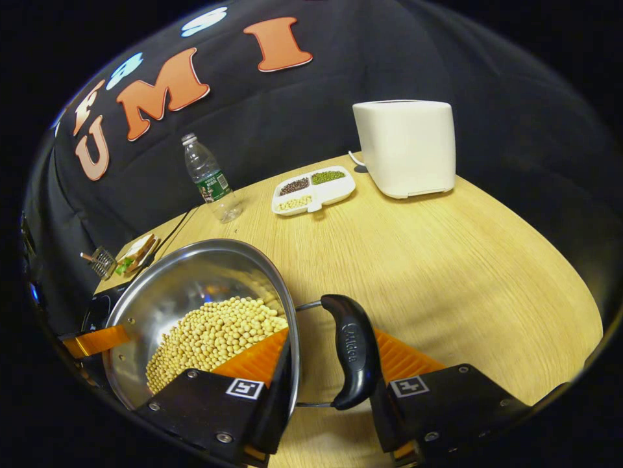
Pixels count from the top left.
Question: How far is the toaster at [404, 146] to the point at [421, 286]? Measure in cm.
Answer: 17.9 cm.

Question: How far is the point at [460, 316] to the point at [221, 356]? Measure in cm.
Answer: 21.1 cm.

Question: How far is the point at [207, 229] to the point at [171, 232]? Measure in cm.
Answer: 18.2 cm.

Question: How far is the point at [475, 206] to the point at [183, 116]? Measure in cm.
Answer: 75.9 cm.

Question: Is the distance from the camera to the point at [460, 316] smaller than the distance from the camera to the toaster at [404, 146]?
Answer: Yes.

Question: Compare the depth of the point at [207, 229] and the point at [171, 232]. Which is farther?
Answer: The point at [171, 232].

